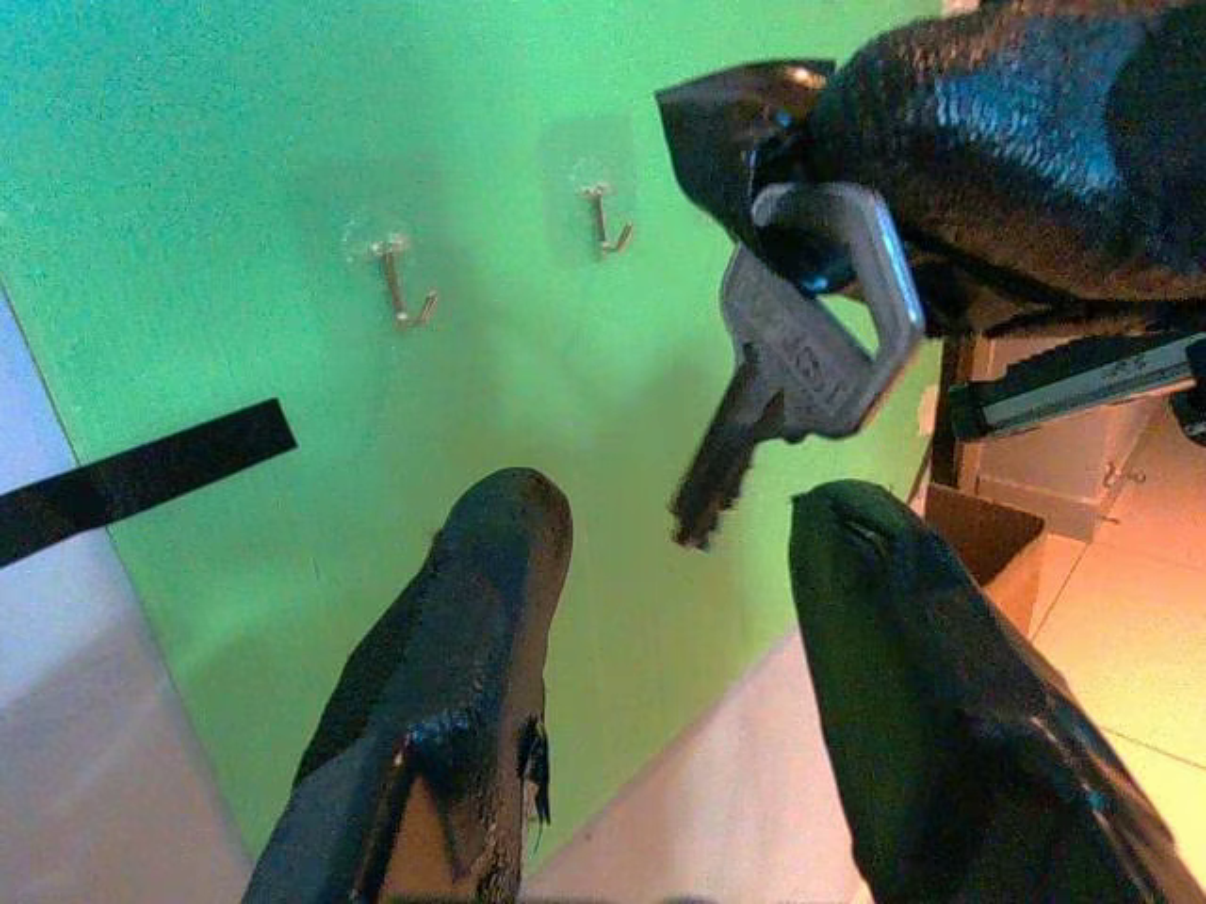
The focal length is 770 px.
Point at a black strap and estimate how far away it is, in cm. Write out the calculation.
Location: (98, 494)
Edges: (127, 450), (150, 508)
Apparent size = √((150 - 127)² + (508 - 450)²) = 62 px
True size ≈ 1.7 cm
Depth = focal length · true size / apparent size = 770 · 1.7 / 62 = 21.1 cm
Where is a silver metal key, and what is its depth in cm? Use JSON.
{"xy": [805, 377], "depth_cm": 8.2}
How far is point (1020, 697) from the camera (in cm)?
6.2
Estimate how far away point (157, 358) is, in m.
0.207
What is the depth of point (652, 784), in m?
0.438
